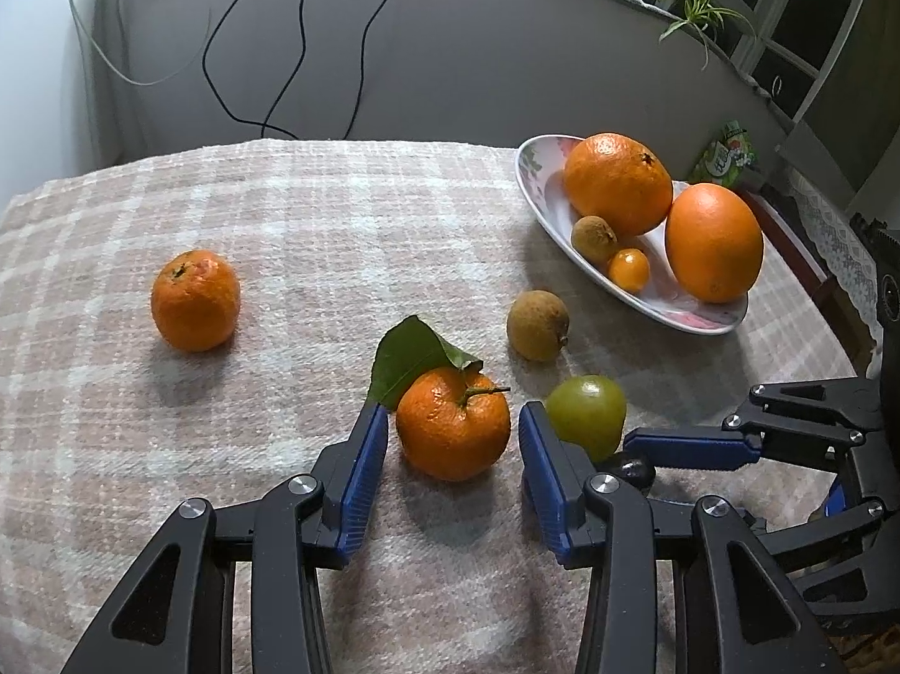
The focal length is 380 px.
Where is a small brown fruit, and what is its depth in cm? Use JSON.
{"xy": [538, 317], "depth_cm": 15.4}
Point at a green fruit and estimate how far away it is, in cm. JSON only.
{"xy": [586, 406], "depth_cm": 12.8}
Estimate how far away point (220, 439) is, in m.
0.11
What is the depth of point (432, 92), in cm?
49.8
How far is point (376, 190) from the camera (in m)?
0.21
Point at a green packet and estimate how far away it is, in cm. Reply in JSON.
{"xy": [728, 154], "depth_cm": 68.6}
